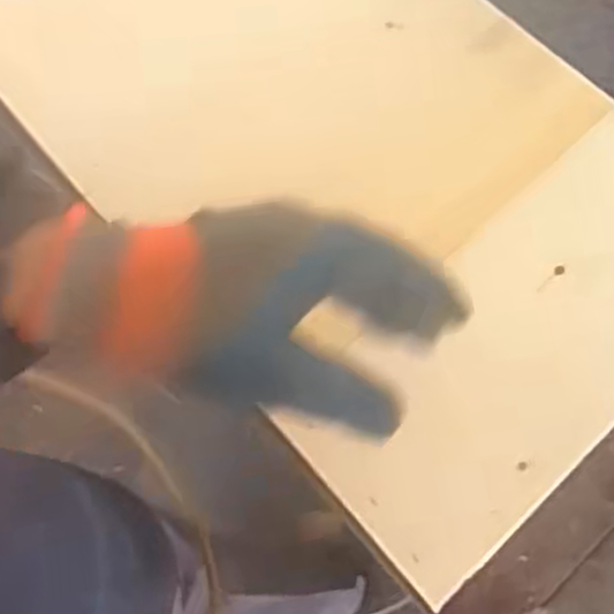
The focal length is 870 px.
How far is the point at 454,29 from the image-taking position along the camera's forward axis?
0.643 meters

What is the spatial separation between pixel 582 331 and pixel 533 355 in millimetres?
36

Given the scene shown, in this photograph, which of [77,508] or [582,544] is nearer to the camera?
[582,544]

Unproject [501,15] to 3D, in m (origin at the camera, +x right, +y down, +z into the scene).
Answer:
(0.150, -0.224, 0.639)

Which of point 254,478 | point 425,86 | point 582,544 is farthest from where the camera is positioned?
point 254,478

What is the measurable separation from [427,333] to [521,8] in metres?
0.378

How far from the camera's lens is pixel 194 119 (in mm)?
701

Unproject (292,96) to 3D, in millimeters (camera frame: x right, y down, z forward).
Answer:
(-11, -168, 679)

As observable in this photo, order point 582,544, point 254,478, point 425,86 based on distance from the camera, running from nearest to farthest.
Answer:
point 582,544 → point 425,86 → point 254,478

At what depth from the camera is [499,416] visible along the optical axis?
1.842ft

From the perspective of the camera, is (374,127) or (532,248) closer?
(532,248)

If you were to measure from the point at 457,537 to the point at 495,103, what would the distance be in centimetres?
31.0

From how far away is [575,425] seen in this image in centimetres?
54.9

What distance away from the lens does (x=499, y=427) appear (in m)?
0.559

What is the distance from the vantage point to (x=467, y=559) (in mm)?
532

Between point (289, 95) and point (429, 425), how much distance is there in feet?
0.934

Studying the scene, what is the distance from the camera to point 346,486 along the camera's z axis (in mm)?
559

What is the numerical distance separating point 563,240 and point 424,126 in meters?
0.143

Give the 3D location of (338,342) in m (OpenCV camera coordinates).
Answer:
(0.014, 0.014, 0.372)

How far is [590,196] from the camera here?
0.583 meters

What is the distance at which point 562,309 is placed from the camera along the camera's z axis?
22.40 inches

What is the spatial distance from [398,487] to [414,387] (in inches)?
2.54

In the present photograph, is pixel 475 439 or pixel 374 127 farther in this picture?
pixel 374 127
